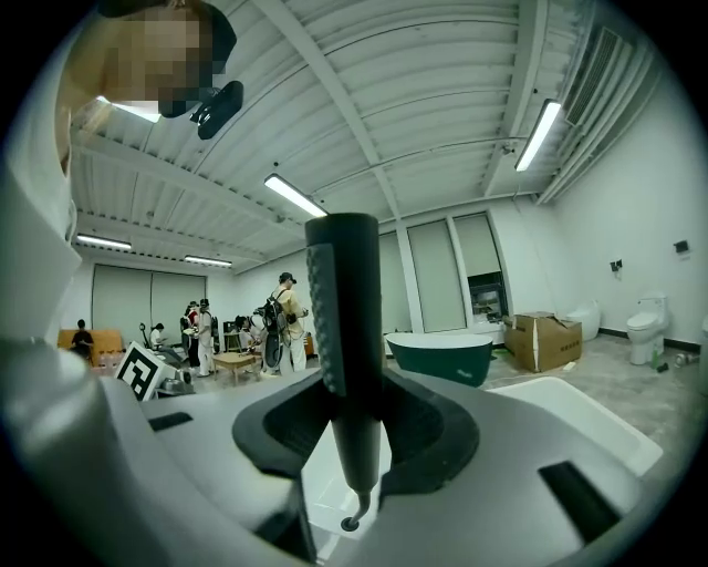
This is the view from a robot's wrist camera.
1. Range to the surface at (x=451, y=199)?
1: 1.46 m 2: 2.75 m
2: 2.75 m
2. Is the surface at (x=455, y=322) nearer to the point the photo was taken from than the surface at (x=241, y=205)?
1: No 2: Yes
1: No
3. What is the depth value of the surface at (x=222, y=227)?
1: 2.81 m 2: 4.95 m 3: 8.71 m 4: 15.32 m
1: 2.81 m
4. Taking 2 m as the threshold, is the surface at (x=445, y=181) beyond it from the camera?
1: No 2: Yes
2: Yes
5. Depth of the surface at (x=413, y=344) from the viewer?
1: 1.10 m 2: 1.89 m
2: 1.89 m
